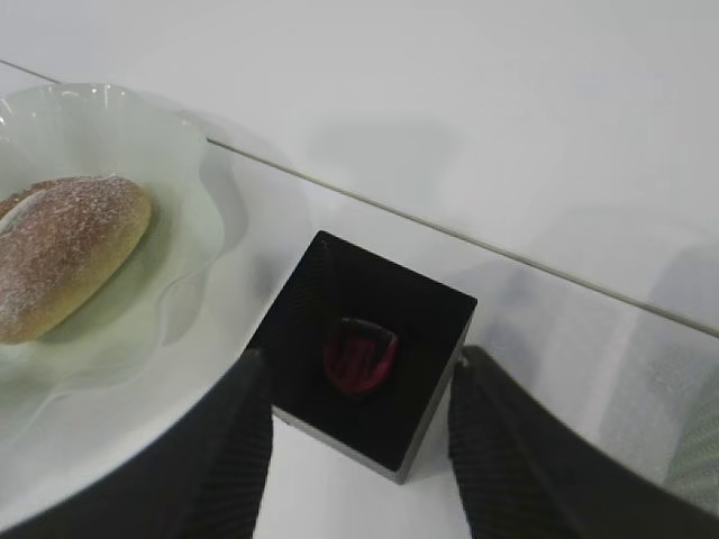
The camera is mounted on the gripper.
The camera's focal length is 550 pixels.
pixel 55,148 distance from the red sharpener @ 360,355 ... 24.6cm
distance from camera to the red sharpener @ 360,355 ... 29.8cm
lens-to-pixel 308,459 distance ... 29.3cm
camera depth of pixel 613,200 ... 34.1cm
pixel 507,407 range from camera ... 9.1cm
